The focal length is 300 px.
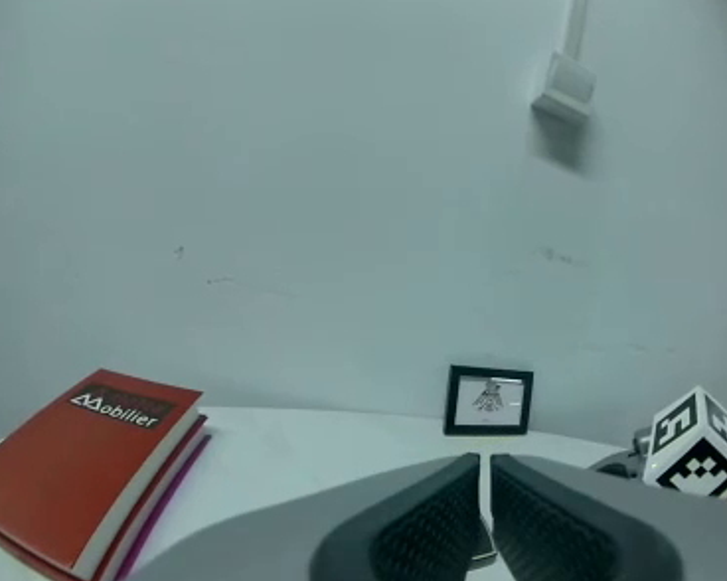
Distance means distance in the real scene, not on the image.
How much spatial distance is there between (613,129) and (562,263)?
0.885 feet

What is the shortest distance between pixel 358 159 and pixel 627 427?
769mm

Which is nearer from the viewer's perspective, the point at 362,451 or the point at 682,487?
the point at 682,487

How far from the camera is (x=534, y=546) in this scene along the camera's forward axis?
0.06m

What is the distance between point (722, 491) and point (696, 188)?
2.073ft

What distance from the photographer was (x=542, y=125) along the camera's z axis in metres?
0.38

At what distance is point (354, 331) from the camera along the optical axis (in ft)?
1.52

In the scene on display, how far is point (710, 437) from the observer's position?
0.10 meters

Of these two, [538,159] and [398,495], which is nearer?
[398,495]

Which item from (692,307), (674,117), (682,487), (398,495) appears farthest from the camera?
(692,307)

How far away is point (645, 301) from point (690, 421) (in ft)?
1.38

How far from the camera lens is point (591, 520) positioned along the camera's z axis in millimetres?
43

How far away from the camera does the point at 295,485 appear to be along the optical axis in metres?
0.33

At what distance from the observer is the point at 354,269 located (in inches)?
17.60

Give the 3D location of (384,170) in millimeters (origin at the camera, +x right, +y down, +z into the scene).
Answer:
(23, -169, 419)

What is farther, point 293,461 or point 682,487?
point 293,461

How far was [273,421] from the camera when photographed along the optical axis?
442 mm

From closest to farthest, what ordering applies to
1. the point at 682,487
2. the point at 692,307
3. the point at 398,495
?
the point at 398,495, the point at 682,487, the point at 692,307

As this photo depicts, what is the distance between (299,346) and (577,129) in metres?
0.57

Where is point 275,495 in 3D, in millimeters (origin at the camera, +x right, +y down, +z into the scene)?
(-114, 224, 310)

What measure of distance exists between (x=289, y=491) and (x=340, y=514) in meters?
0.31

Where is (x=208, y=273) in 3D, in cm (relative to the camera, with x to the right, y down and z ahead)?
(-23.6, -2.7, 46.8)

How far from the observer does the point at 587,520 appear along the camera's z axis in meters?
0.04
